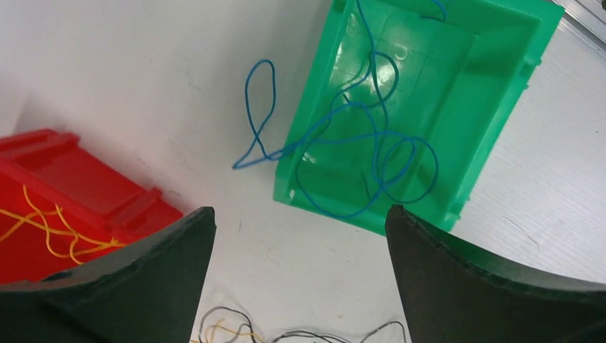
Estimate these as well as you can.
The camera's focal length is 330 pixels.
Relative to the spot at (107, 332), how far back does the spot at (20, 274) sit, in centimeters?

21.4 cm

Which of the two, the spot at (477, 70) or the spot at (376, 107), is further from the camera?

the spot at (376, 107)

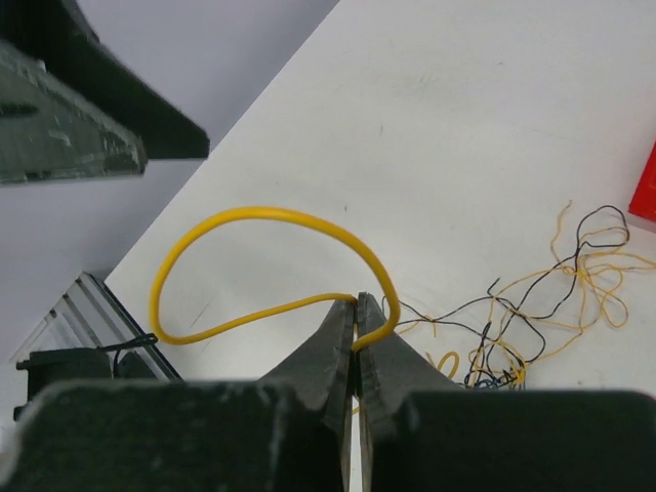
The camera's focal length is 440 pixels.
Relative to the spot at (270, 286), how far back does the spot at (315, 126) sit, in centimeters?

10.0 cm

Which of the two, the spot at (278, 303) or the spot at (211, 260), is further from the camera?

the spot at (211, 260)

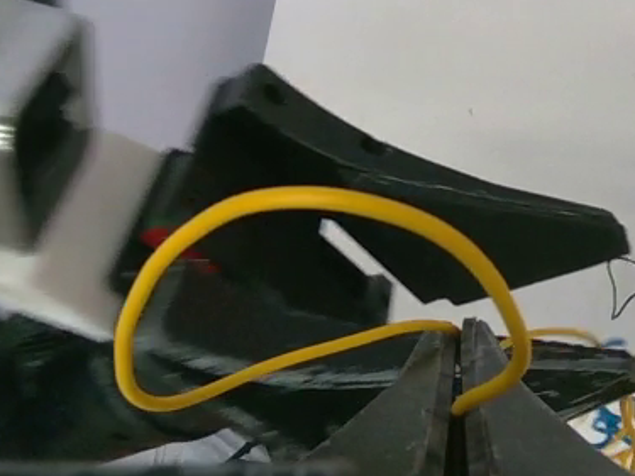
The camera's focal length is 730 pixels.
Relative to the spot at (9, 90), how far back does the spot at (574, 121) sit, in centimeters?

30.3 cm

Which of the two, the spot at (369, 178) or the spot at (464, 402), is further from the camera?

the spot at (369, 178)

